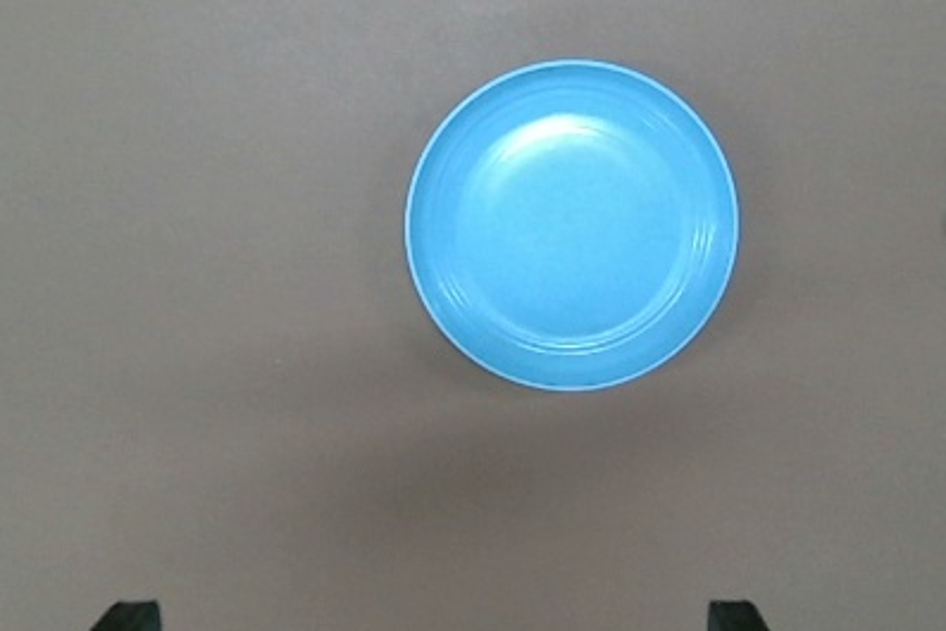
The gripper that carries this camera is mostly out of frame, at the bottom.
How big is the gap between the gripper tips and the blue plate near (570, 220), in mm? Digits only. 416
